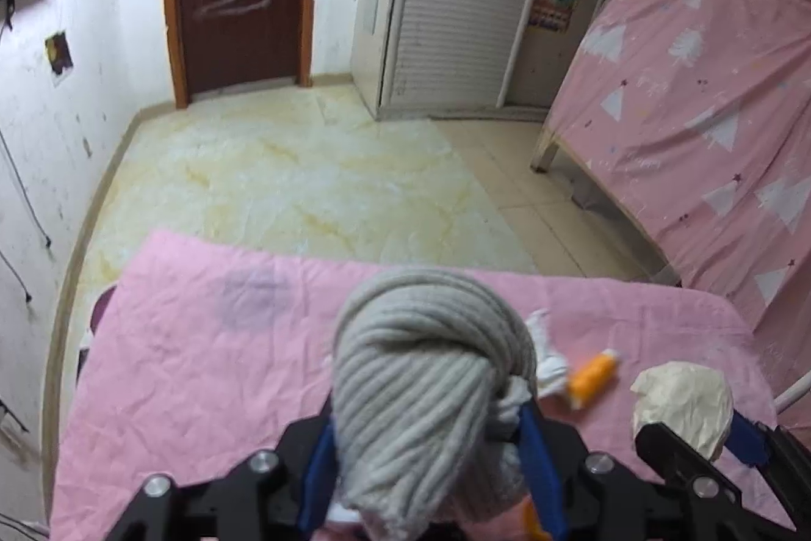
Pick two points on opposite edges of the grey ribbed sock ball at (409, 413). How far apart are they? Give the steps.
Physical span ≈ 4.6 cm
Edge pixels: (332, 413), (498, 413)
Span in pixels = 498 - 332 = 166 px
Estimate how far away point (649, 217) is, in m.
1.250
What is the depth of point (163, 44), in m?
1.371
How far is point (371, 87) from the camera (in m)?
1.789
